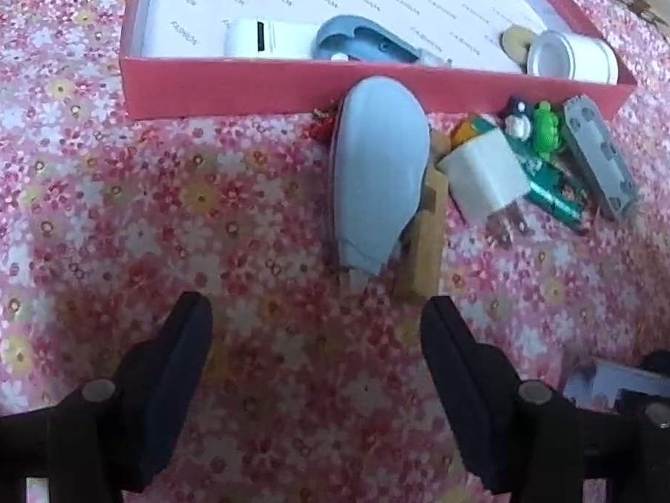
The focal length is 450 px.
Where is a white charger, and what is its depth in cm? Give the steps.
Location: (483, 178)
Endpoints: (466, 142), (501, 211)
Apparent span = √((501 - 466)² + (211 - 142)²) = 77 px
Physical span ≈ 2.9 cm
Depth = focal length × physical span / apparent span = 450 × 2.9 / 77 = 16.9 cm
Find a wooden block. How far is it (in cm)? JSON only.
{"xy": [424, 244], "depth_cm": 15.5}
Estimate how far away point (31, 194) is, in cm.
14.9
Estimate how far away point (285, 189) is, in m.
0.169
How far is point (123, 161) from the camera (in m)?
0.164
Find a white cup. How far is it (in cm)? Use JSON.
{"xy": [571, 56], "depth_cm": 20.3}
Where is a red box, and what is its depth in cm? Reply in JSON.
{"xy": [259, 97], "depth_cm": 18.0}
